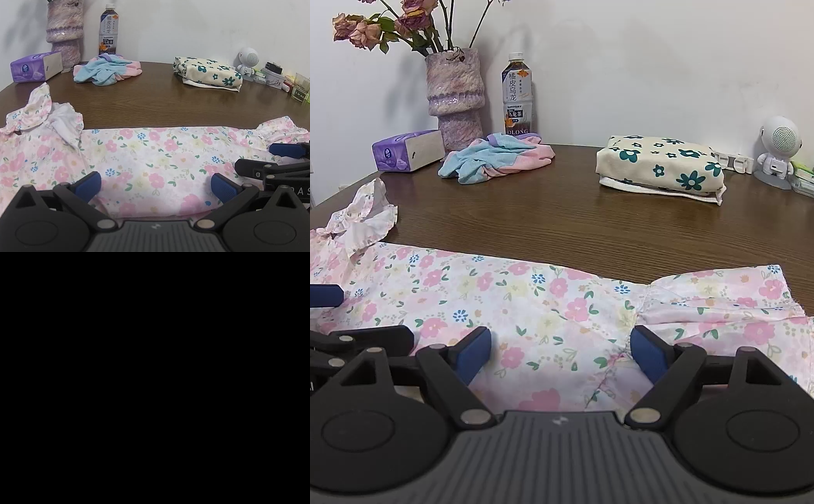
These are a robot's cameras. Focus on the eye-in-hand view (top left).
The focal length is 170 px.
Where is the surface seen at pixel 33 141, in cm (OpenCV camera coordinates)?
(-14.9, 1.7, 16.8)

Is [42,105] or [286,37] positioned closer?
[42,105]

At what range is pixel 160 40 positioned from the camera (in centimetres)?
56.5

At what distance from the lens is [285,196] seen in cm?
6.7

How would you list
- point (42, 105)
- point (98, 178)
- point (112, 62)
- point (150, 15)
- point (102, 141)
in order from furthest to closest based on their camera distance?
point (150, 15)
point (112, 62)
point (42, 105)
point (102, 141)
point (98, 178)

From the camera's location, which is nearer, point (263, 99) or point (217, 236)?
point (217, 236)

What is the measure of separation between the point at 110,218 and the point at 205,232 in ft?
0.13

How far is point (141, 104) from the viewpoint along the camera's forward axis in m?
0.29

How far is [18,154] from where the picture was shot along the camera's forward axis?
0.16 m

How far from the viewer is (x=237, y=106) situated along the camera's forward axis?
0.34 m

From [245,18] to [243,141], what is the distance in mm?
590

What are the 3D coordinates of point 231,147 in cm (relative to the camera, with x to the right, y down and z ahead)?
(9.8, 2.6, 19.9)

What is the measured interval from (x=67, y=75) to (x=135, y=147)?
352mm

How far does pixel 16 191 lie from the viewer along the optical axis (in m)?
0.11

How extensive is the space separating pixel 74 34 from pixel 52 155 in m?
0.45

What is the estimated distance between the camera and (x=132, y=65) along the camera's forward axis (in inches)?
17.29

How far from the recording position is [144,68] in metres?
0.49

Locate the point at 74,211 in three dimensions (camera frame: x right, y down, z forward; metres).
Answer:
(-0.038, 0.039, 0.064)

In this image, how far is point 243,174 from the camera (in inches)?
6.06

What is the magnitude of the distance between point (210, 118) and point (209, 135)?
7.5 centimetres

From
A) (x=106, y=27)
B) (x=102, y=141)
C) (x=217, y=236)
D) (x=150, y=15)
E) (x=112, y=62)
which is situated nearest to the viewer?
(x=217, y=236)
